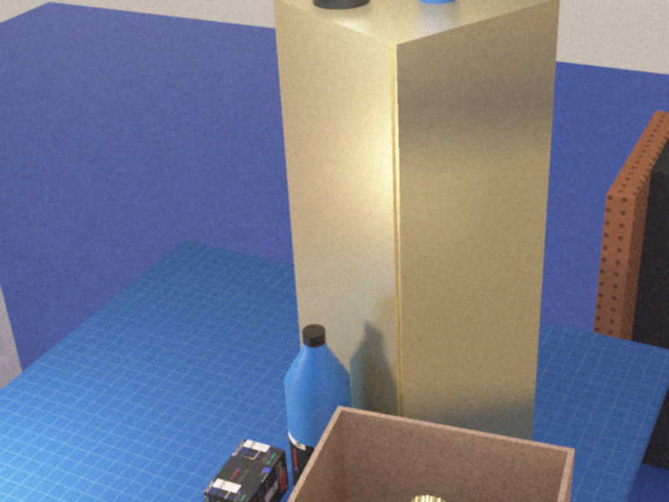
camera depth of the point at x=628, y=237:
2.32 m
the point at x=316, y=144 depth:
1.27 m
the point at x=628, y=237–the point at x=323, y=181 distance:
1.24 m
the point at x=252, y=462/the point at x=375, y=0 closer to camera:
the point at x=375, y=0
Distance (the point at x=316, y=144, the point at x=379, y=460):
0.42 m
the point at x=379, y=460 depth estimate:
1.33 m
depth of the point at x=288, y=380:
1.33 m
